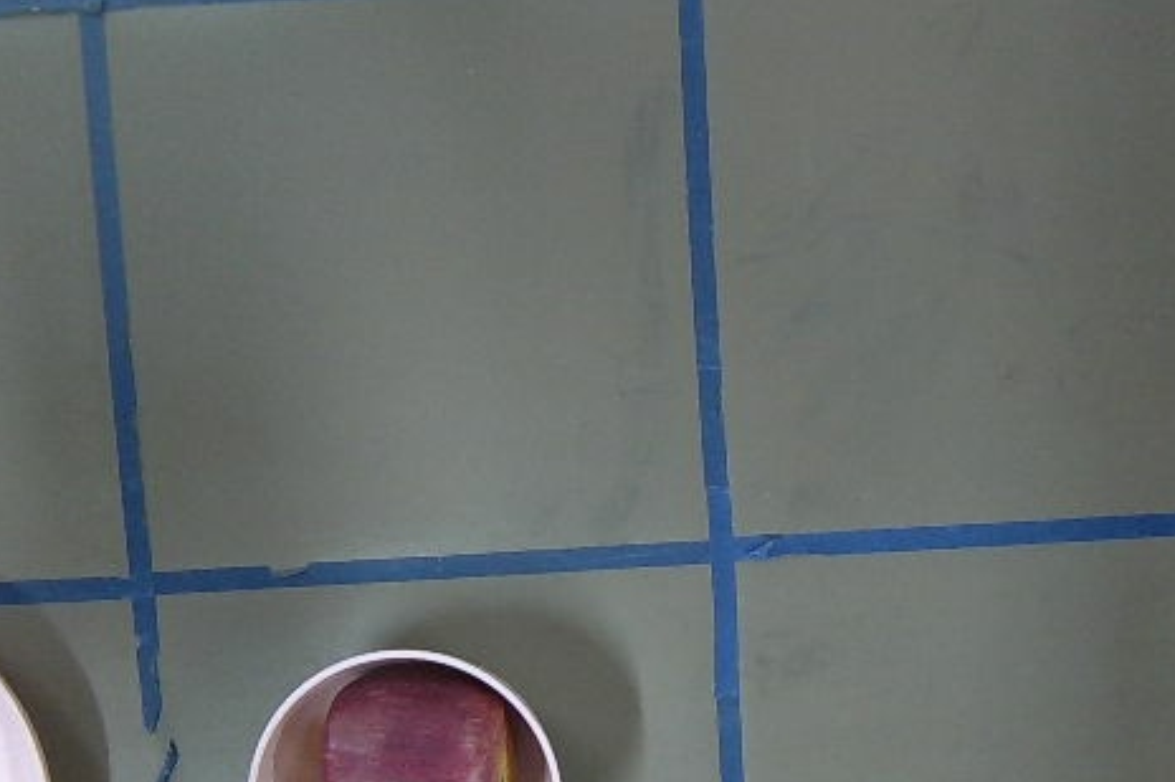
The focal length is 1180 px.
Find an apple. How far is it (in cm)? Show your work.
Position in the image: (419, 737)
Endpoints: (325, 764), (512, 764)
Size in pixels = 512 − 325 = 187 px
Real size ≈ 7.2 cm
Distance from the camera = focal length × real size / size in pixels = 1180 × 7.2 / 187 = 45.4 cm
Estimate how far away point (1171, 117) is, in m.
0.48
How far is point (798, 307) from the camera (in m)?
0.48
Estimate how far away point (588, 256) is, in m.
0.48
